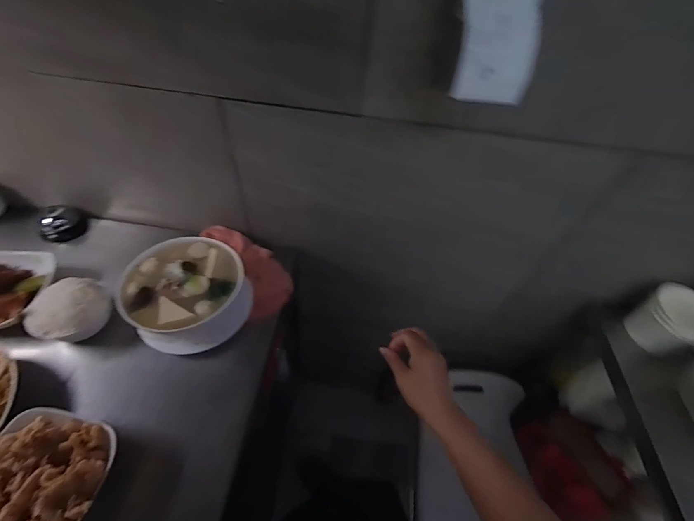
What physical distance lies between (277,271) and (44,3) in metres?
0.533

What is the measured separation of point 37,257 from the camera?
2.108ft

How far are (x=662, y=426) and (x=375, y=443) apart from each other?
92.0 cm

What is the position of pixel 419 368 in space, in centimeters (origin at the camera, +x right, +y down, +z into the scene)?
(9.4, 14.0, 42.0)

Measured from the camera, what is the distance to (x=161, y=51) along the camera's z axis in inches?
18.10

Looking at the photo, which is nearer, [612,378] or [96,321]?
[96,321]

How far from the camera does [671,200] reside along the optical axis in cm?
52.3

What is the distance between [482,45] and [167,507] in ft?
2.226

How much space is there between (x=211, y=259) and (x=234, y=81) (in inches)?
11.14

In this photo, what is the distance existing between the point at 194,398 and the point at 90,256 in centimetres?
46.4

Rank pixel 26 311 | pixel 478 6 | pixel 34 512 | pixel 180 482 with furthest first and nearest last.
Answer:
pixel 26 311
pixel 180 482
pixel 34 512
pixel 478 6

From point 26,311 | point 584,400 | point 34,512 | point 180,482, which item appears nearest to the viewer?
point 34,512

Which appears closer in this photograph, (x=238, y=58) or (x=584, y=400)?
(x=238, y=58)

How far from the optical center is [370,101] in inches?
17.00

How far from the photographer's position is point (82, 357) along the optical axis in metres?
0.543

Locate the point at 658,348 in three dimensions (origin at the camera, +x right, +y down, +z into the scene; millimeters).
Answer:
(602, 169, 628)

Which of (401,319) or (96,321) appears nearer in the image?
(96,321)

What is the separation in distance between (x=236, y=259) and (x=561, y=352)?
918 millimetres

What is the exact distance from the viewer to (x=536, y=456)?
3.032ft

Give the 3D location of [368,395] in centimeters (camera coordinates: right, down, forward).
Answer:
(8.7, 54.9, 132.6)

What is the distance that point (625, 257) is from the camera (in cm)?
60.0

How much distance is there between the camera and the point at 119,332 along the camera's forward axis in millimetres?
562

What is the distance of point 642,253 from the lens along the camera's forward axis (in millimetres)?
588
